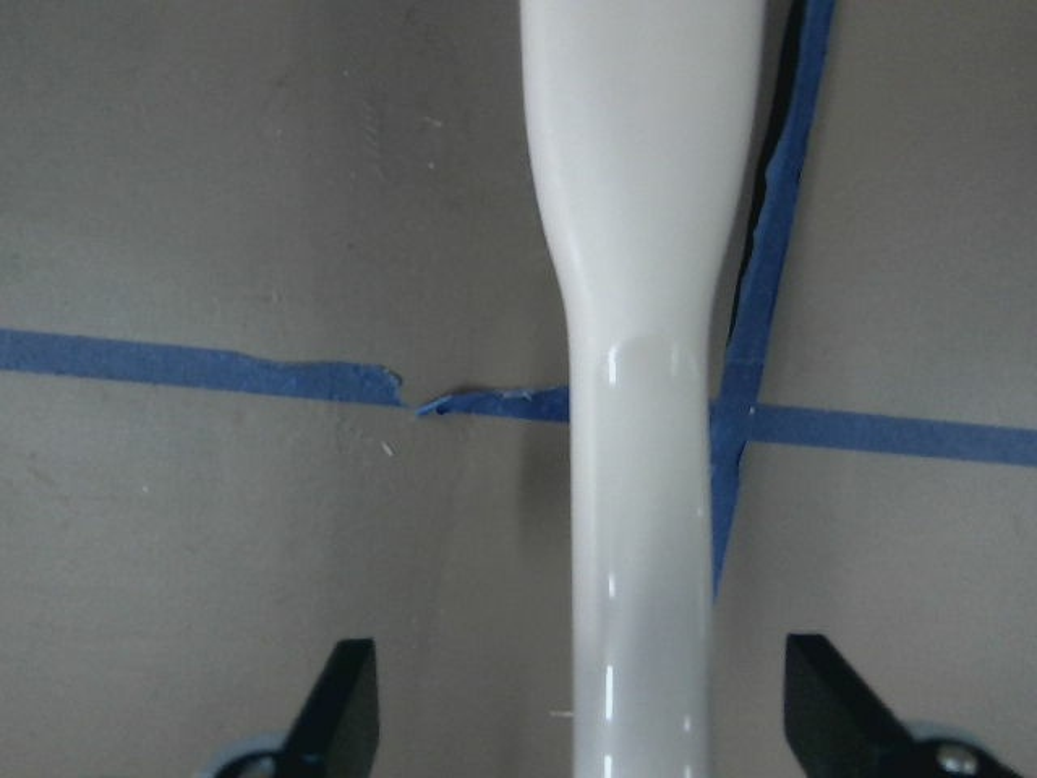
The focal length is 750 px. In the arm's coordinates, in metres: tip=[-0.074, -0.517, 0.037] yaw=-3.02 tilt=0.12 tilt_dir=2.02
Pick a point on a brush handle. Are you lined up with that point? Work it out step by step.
Brush handle: at (639, 88)
Spot straight below the gripper: (561, 578)
Offset right in the image ≈ 0.006 m
Offset up in the image ≈ 0.112 m
Image right, in the arm's axes = (cos(yaw), sin(yaw)) = (cos(-3.02), sin(-3.02)) = (-0.993, -0.121)
Image up, in the arm's axes = (-sin(yaw), cos(yaw)) = (0.121, -0.993)
Move = offset right × image right + offset up × image up = 0.006 × (-0.993, -0.121) + 0.112 × (0.121, -0.993) = (0.008, -0.112) m
Goal = tip + move = (-0.074, -0.517) + (0.008, -0.112) = (-0.066, -0.629) m
Distance to move = √(0.008² + (-0.112)²) = 0.112 m
Lined up (within 0.02 m)? 0.112 ≥ 0.02, so no
